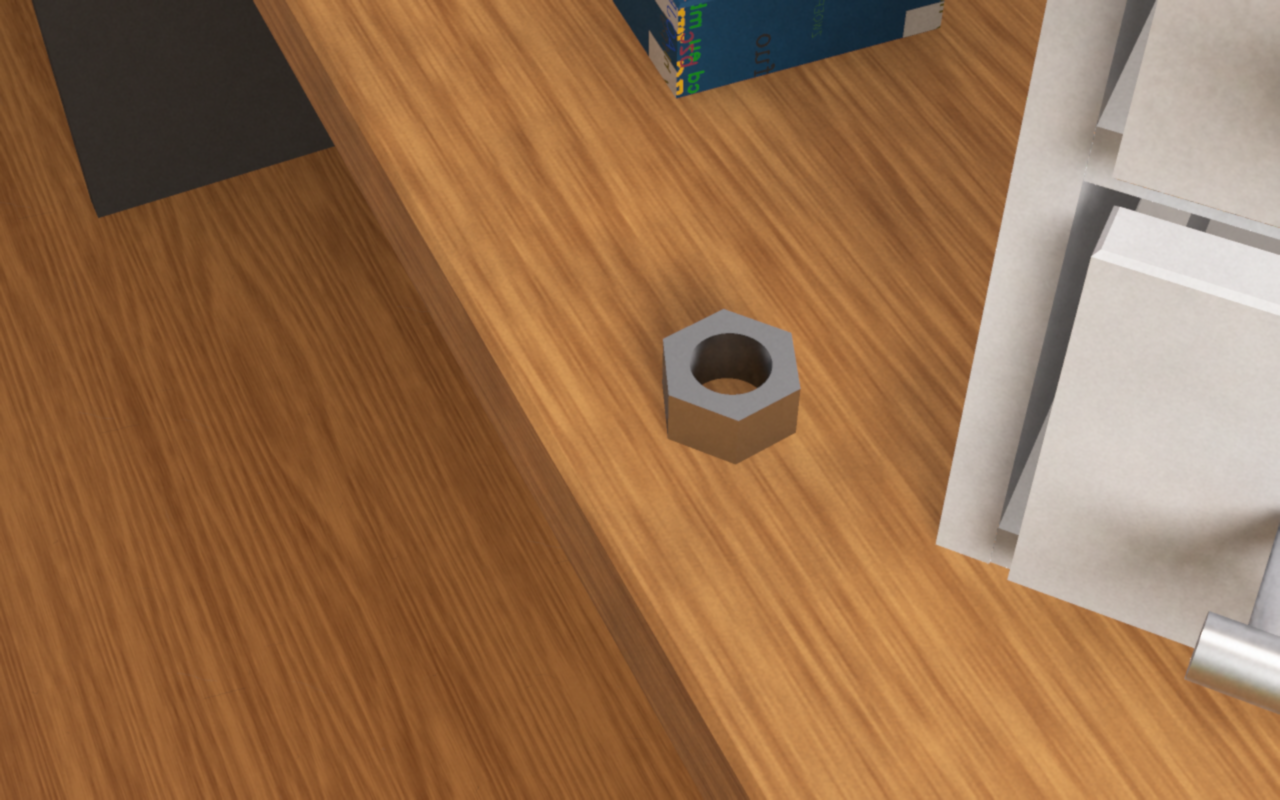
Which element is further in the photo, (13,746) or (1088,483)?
(13,746)

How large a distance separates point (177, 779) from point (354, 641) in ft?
0.41

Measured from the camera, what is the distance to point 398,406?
47.20 inches

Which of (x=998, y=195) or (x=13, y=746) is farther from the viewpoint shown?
(x=13, y=746)

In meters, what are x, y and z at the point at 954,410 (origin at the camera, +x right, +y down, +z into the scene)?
(0.063, 0.002, 0.379)

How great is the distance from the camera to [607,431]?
375mm

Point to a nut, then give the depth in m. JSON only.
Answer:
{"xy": [731, 358], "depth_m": 0.380}

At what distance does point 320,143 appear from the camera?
1.35 metres

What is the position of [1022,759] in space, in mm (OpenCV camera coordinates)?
(67, 63, 327)

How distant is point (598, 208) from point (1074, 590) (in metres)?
0.14

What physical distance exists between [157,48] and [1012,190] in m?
1.04

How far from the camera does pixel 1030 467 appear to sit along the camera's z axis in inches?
14.01

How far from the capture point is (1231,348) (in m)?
0.28

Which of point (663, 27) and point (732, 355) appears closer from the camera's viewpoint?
point (732, 355)

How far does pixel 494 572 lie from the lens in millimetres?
1114

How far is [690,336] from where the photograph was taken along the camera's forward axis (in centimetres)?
37.4

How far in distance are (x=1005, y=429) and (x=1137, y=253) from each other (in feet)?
0.19

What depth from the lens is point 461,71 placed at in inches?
17.65
